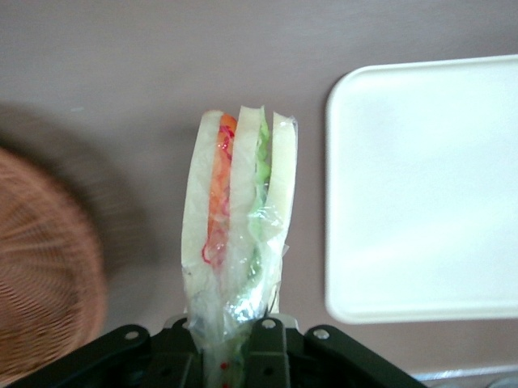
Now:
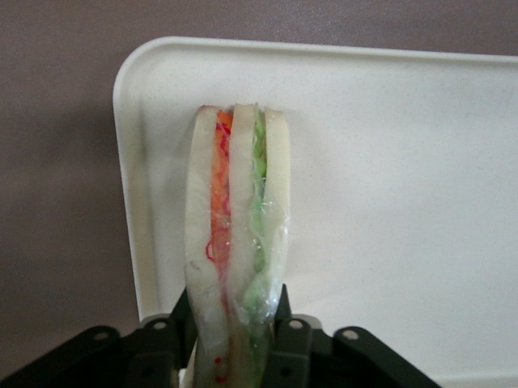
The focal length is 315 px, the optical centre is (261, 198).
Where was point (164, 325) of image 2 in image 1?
on the gripper
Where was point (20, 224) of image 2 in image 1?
hidden
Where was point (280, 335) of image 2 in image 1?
on the gripper
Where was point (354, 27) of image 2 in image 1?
[486, 39]
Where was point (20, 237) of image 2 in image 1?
hidden
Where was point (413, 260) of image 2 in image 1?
out of view
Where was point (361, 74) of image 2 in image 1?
[490, 70]
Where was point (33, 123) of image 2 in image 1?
hidden
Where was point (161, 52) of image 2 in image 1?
[355, 73]
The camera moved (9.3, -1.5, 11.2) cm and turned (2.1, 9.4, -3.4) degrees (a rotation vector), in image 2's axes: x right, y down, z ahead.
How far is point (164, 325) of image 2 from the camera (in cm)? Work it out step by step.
Match in image 1: it moves with the camera, so can't triangulate
Depth ≈ 11.6 cm
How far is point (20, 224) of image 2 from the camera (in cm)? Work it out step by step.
Match in image 1: hidden, so can't triangulate
Depth ≈ 18.9 cm
